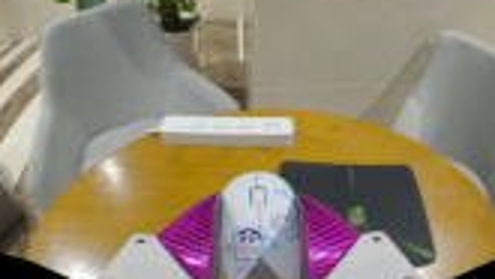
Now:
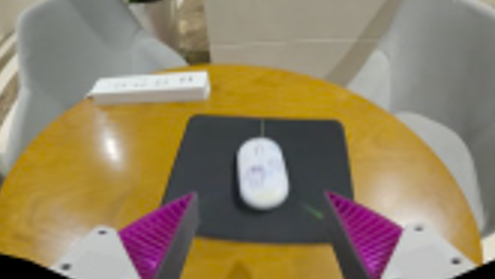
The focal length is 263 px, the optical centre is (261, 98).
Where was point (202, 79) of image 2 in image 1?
[288, 126]
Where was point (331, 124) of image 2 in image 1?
[403, 168]
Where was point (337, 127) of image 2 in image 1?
[408, 171]
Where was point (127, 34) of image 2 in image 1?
[164, 64]
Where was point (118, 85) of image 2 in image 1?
[193, 125]
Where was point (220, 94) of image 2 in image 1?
[301, 140]
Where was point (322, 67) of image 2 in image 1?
[353, 111]
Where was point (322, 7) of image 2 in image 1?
[361, 54]
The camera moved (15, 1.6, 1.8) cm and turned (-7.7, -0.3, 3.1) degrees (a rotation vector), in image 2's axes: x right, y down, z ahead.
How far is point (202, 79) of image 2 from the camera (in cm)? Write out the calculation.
Same point in image 1: (288, 126)
Lens distortion: small
Corrected for the turn = (288, 126) rotated by (7.7, 0.3, -3.1) degrees = (290, 89)
Shift in x = 290 − 202 = 88 px
Pixels from centre = 290 − 261 = 29 px
Depth = (focal length × move right − pixels from centre × move ahead) ÷ shift = (263 × 15 − 29 × 1.8) ÷ 88 = (3945 − 52.2) ÷ 88 = 3892.8 ÷ 88 = 44.2 cm
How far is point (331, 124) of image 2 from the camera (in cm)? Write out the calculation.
Same point in image 1: (403, 168)
Lens distortion: too large to triangulate
Depth by eye ≈ 39.9 cm
